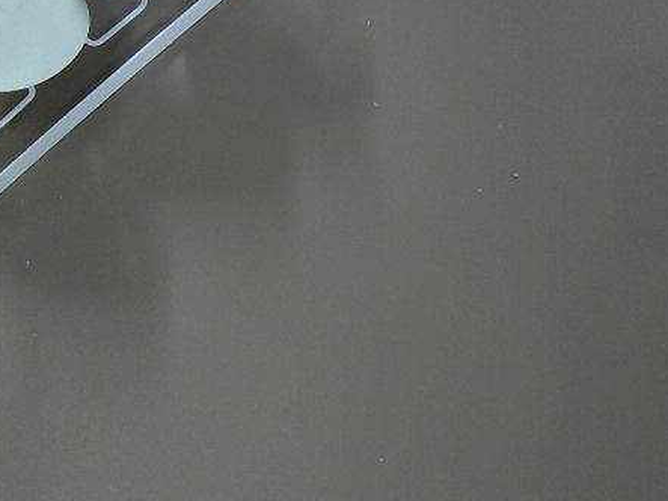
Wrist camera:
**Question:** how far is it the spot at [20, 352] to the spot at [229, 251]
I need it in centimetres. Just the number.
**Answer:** 13.0

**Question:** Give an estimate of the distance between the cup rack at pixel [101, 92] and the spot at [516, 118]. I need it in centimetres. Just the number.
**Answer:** 24.4

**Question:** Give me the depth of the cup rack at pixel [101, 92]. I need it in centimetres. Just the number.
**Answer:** 41.9

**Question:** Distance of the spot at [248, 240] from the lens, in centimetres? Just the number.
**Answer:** 39.9

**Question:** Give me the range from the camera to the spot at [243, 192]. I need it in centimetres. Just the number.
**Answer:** 40.4

